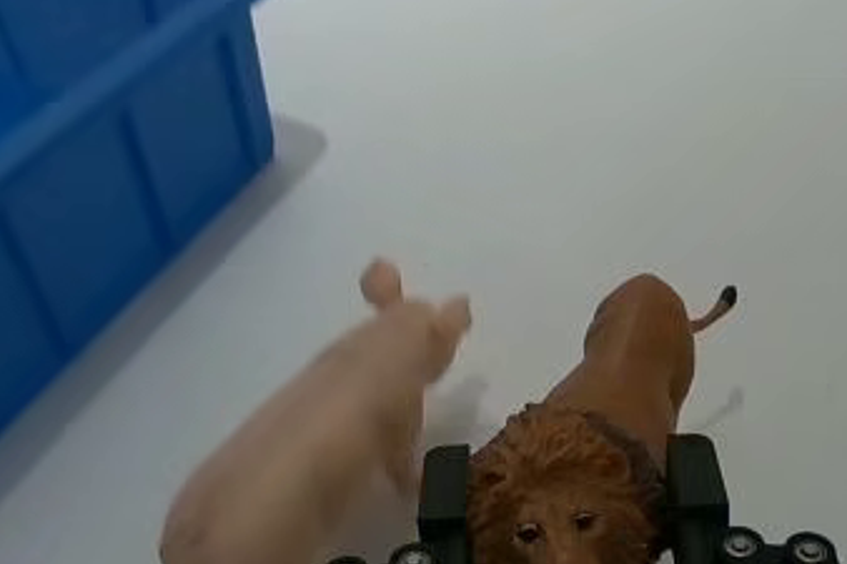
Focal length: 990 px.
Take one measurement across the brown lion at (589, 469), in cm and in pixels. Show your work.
Actual span ≈ 2.8 cm
Endpoints: (489, 441), (657, 489)
Span in the image = √((657 − 489)² + (489 − 441)²) = 175 px
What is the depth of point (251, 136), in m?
0.329
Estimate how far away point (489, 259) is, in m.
0.310
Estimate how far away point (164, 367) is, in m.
0.275
